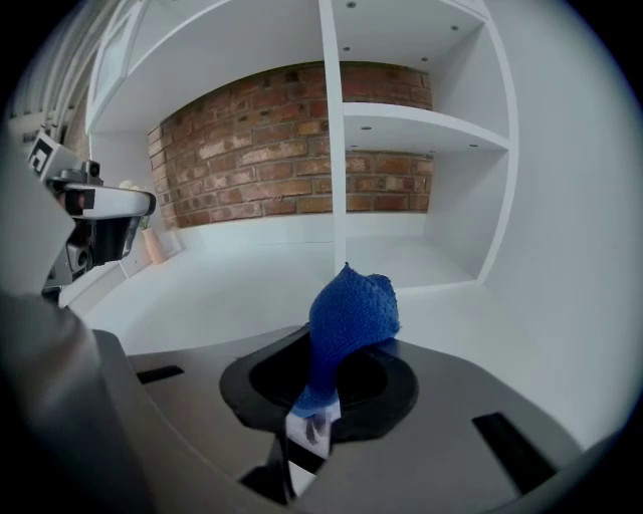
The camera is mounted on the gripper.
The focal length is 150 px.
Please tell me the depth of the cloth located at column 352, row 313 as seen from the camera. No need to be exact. Somewhere near 0.08 metres.
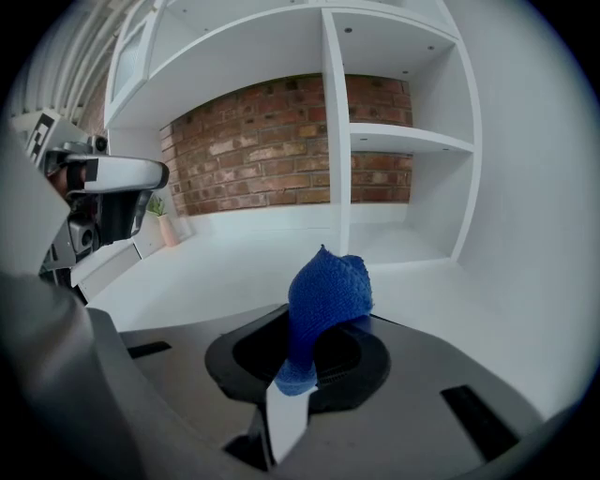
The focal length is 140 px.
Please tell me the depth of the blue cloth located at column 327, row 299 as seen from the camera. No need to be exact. Somewhere near 0.07 metres.
